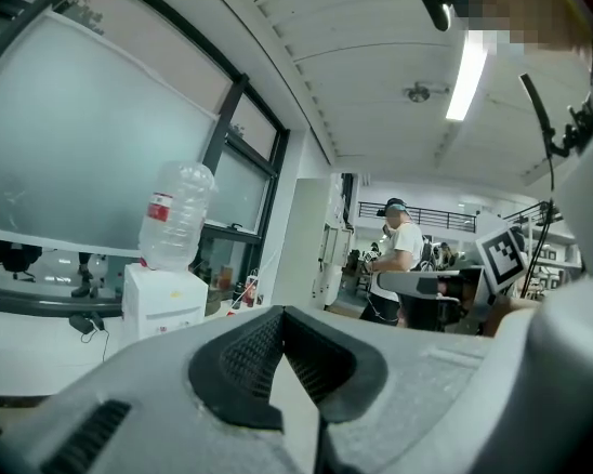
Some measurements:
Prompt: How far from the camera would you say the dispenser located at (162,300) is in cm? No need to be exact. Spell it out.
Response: Forty-seven centimetres.

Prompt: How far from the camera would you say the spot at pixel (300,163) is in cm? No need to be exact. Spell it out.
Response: One hundred eighty-eight centimetres.

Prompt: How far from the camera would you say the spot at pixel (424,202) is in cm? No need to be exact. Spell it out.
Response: Five hundred seventy-six centimetres.

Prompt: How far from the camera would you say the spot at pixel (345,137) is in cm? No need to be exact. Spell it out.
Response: Two hundred thirty-six centimetres.

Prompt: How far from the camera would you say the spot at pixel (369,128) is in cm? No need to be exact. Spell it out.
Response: Two hundred centimetres.

